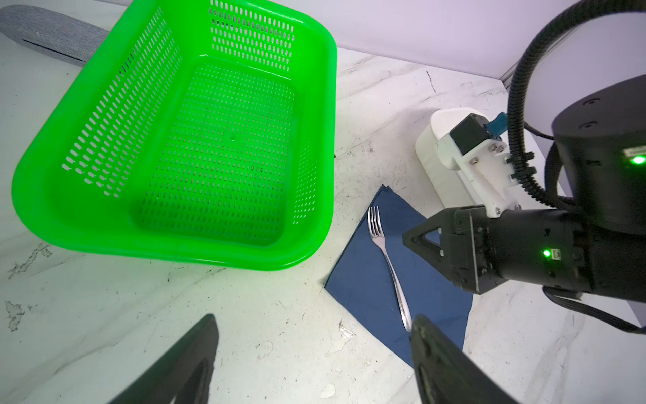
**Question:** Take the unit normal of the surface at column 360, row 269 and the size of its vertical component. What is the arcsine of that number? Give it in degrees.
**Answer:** approximately 89°

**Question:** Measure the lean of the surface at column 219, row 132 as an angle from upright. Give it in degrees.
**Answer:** approximately 88°

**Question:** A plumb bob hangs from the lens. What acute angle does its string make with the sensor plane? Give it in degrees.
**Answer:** approximately 61°

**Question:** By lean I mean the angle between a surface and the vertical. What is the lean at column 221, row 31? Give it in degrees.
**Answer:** approximately 1°

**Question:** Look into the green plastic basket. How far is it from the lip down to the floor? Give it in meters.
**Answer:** approximately 0.095 m

